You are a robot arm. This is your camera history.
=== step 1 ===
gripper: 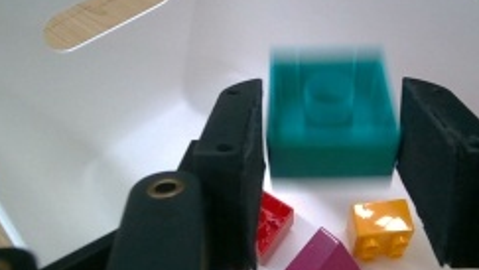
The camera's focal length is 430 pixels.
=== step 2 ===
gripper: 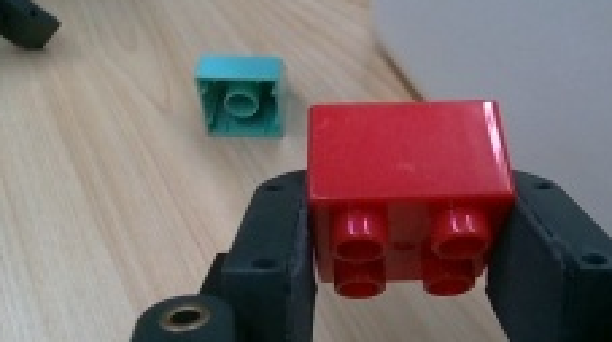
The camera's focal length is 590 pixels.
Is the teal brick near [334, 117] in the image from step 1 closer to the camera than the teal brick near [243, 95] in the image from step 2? Yes.
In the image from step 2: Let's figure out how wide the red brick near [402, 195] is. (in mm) 31 mm.
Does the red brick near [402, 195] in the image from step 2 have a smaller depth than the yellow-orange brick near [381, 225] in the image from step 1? Yes.
